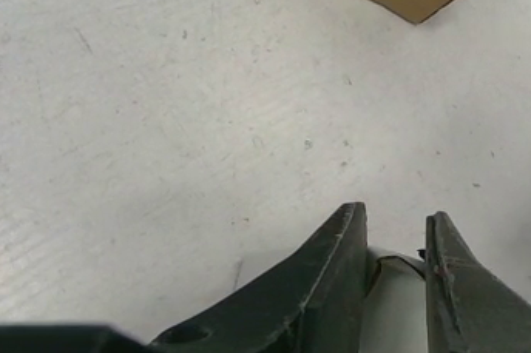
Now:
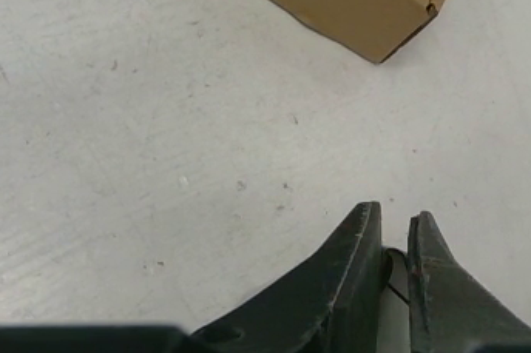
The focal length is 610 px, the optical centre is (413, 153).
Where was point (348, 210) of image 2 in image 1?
[401, 163]
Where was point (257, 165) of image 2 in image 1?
[319, 125]
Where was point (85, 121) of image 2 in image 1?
[165, 88]
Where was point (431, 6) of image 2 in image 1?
out of view
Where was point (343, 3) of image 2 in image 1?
out of view
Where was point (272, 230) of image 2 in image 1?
[338, 185]
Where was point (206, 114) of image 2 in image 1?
[270, 78]
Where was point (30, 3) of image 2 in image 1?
out of view
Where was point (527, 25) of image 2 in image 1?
out of view
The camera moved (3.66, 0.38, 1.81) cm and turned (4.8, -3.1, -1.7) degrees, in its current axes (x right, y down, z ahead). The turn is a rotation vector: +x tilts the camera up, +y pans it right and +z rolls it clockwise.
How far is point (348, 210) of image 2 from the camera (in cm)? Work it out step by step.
Match in image 1: (401, 163)
Lens distortion: small
Corrected for the turn = (401, 163) rotated by (-4.8, 3.1, 1.7) degrees = (433, 214)
Parallax in x = 433 − 348 = 85 px
Pixels from centre = 433 − 413 = 20 px
Depth = (focal length × move right − pixels from centre × move ahead) / parallax = (610 × 3.66 − 20 × 1.81) / 85 = (2232.6 − 36.2) / 85 = 2196.4 / 85 = 25.8 cm
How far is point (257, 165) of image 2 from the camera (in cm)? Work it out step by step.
Match in image 1: (319, 125)
Lens distortion: small
Corrected for the turn = (319, 125) rotated by (-4.8, 3.1, 1.7) degrees = (353, 174)
Parallax in x = 353 − 257 = 96 px
Pixels from centre = 353 − 413 = -60 px
Depth = (focal length × move right − pixels from centre × move ahead) / parallax = (610 × 3.66 − (-60) × 1.81) / 96 = (2232.6 − (-108.6)) / 96 = 2341.2 / 96 = 24.4 cm
